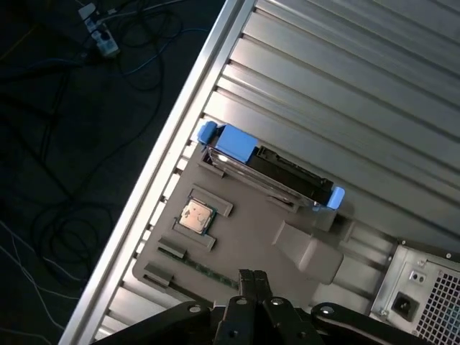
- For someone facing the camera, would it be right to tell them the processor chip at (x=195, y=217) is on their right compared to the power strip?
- No
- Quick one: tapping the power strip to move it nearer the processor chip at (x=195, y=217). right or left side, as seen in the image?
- Left
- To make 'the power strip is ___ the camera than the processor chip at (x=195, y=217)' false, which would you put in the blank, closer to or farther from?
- Closer to
